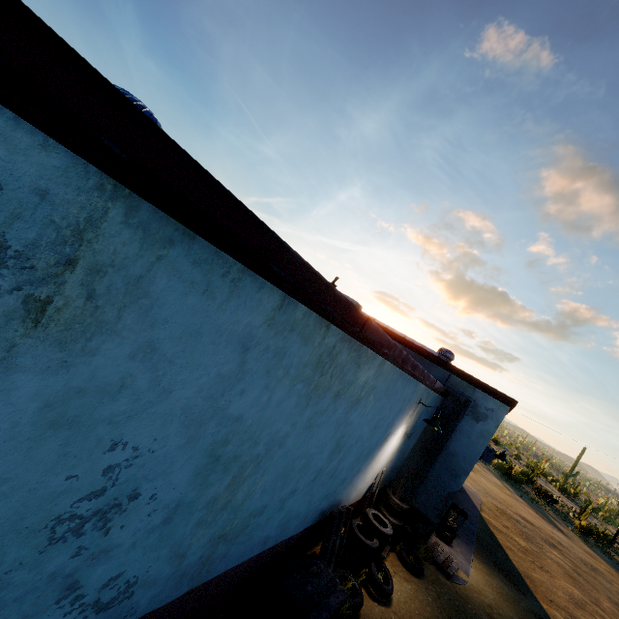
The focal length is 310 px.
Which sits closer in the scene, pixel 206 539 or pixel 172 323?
pixel 172 323

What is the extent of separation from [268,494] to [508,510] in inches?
977

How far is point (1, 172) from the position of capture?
101 centimetres

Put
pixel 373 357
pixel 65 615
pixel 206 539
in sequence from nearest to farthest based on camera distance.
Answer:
pixel 65 615 < pixel 206 539 < pixel 373 357

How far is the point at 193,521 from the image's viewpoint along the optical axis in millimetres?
2734

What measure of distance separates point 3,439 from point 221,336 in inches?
42.5

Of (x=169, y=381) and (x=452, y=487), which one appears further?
(x=452, y=487)

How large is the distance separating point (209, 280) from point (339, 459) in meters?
4.26

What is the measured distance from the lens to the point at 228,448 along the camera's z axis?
262 cm

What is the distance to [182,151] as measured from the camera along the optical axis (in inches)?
50.4

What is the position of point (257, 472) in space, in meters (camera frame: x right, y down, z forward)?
(-0.53, 1.67, 3.17)

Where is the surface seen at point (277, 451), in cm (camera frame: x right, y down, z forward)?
(-34, 150, 327)

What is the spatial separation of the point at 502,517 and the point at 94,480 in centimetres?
2339

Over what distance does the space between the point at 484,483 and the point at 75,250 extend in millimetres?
31287

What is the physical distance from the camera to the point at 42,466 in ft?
5.04

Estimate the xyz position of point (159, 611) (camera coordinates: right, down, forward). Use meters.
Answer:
(-1.46, 2.93, 3.00)

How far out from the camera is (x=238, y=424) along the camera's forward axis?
2.56 metres

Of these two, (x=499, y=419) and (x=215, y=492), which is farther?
(x=499, y=419)

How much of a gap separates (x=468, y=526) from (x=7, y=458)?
16511mm

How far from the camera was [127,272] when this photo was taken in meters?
1.42

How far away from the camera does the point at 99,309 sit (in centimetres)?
140

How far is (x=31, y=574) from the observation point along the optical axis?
1.77 m

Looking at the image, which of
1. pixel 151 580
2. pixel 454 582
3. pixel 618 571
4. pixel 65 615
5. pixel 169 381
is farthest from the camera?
pixel 618 571
